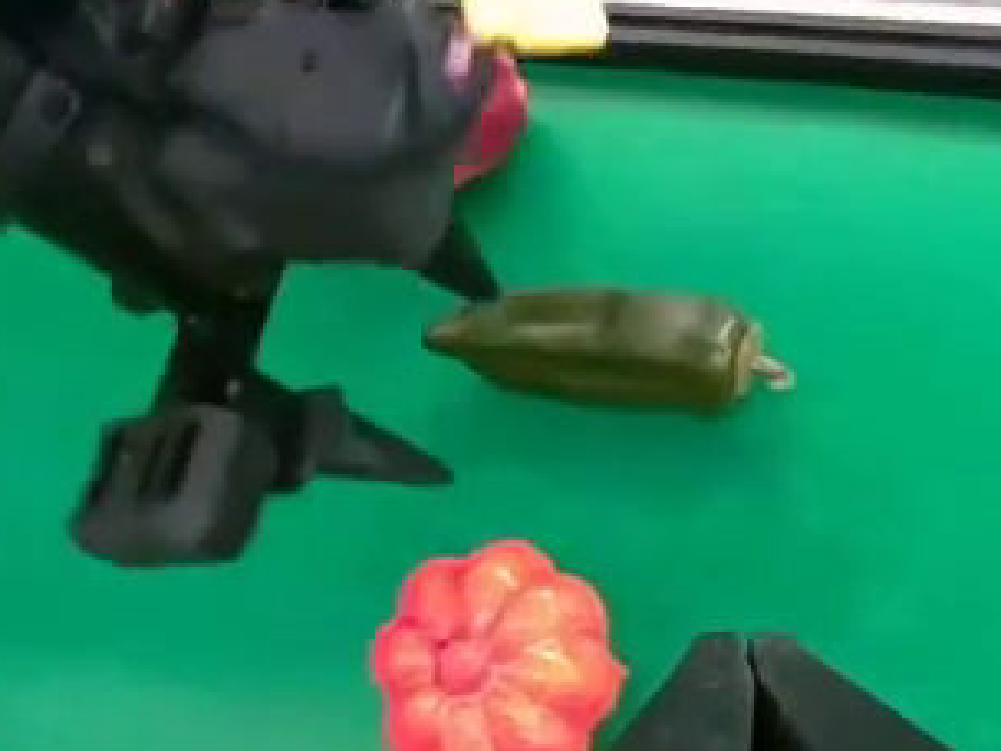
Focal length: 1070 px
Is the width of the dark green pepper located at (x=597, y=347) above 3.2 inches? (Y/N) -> N.
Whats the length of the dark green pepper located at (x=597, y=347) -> 13.4 centimeters.
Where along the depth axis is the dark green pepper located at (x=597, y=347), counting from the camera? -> 38.6 centimeters.
